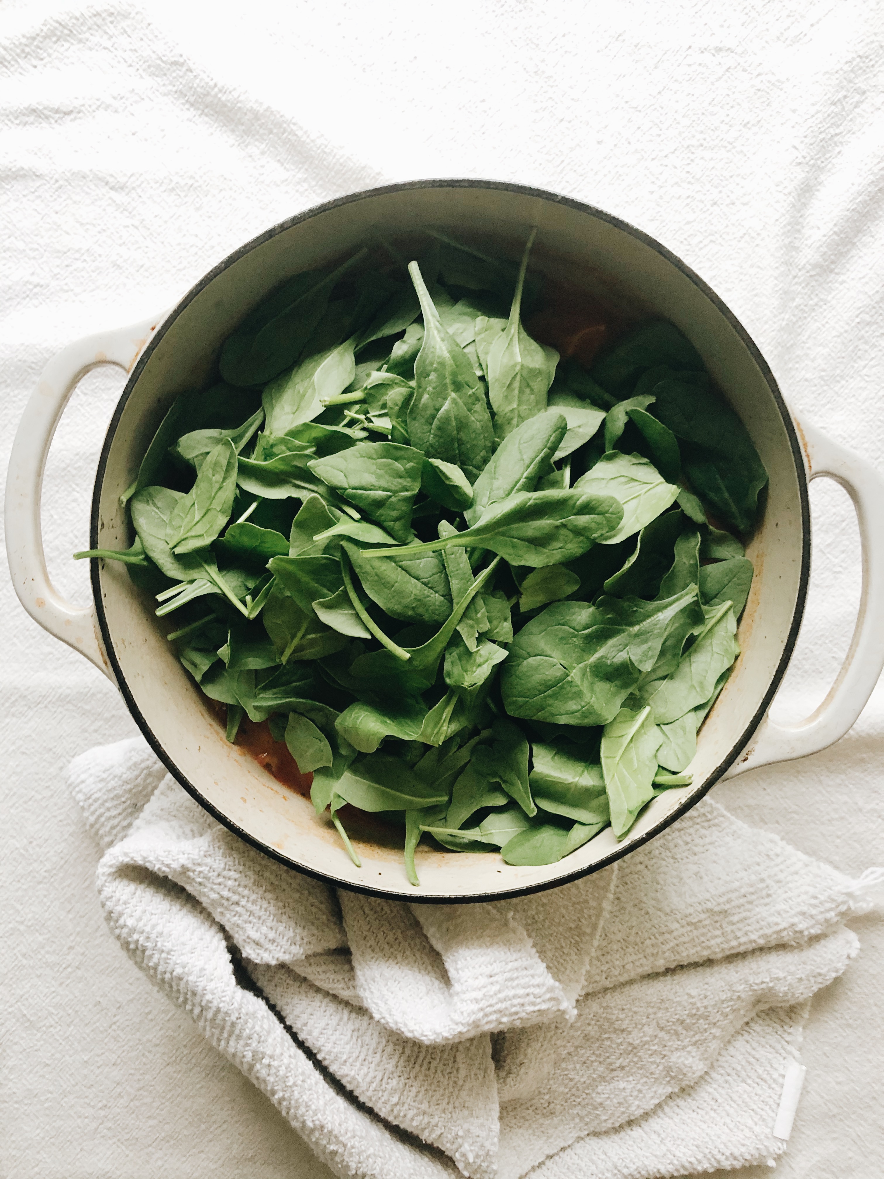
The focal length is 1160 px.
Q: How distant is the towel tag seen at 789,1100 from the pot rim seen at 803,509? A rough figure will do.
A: 11 inches
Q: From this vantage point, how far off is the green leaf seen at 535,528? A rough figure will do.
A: 16 inches
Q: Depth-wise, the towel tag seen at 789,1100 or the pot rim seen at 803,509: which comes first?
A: the pot rim
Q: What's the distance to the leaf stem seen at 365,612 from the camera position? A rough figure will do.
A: 16 inches
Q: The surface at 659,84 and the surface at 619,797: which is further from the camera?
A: the surface at 659,84
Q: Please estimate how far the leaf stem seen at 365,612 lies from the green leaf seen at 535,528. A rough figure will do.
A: 3 inches
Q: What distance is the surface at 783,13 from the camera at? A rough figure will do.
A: 20 inches
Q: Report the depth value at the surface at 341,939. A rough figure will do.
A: 19 inches
